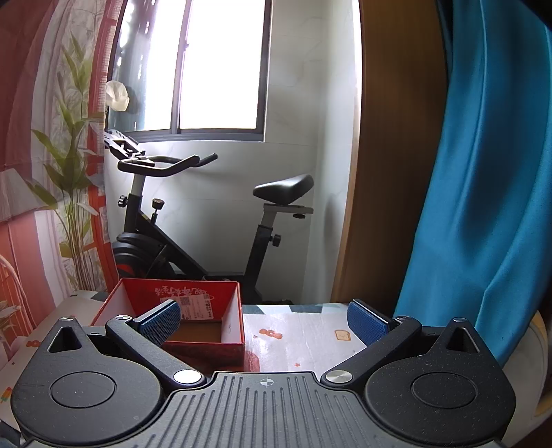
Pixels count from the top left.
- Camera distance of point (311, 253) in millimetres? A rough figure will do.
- 1266 millimeters
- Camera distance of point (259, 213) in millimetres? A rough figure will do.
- 1308 millimeters
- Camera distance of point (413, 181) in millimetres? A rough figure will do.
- 655 millimeters
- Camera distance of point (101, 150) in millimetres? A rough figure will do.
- 780 millimeters
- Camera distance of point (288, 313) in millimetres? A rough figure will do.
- 710 millimeters
